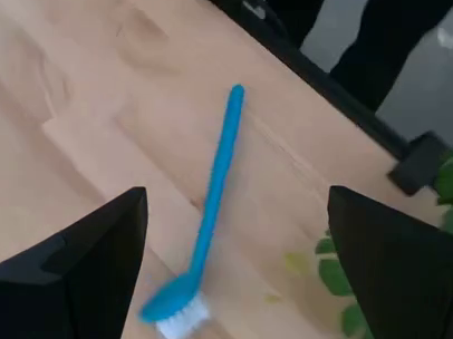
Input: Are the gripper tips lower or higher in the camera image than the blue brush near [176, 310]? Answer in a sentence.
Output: The gripper tips are higher in the camera image.
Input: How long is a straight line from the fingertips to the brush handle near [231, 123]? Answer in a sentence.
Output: The gap from the gripper tips to the brush handle near [231, 123] is around 19.5cm.
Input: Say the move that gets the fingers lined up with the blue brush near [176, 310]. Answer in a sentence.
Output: To aim the arm at the blue brush near [176, 310], jog it 3.1cm to the left and 12.6cm down.
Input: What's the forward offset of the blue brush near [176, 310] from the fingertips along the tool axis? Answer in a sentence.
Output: Looking down the gripper's axis, the fingertips are behind the blue brush near [176, 310] by 8.5cm.
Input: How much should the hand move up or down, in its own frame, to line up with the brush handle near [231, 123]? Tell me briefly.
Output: It's 3.2cm down in the gripper's frame.
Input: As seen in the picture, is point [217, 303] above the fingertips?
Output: No.
